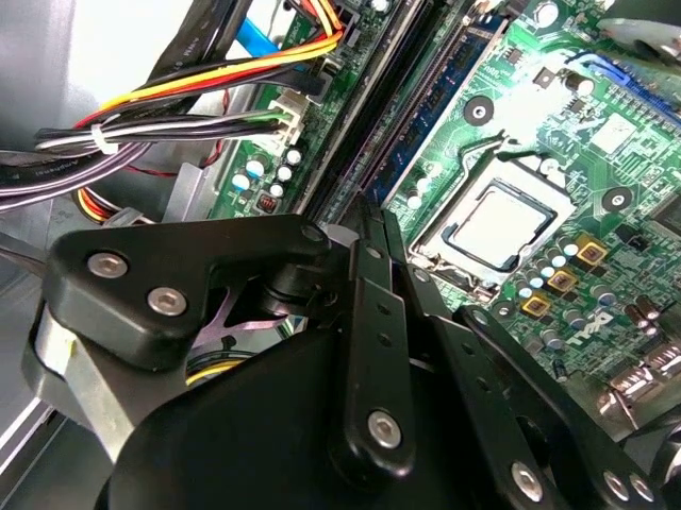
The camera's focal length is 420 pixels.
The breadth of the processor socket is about 0.066 m.
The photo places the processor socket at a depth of 0.189 m.
